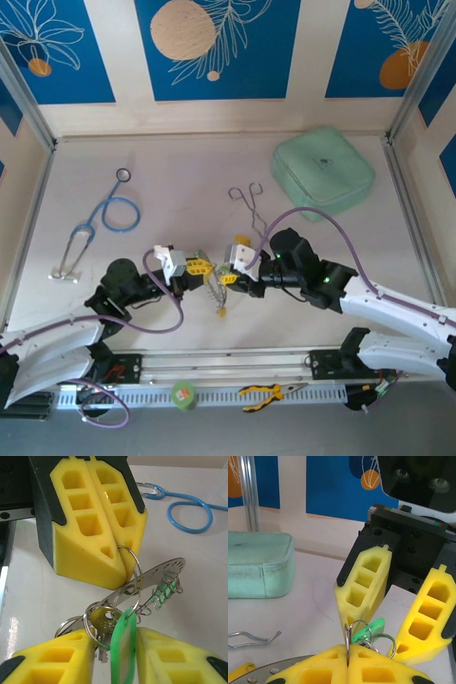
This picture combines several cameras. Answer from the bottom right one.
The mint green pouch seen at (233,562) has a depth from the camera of 16.8 inches.
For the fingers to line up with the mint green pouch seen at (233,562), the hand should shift 9.4 inches left.
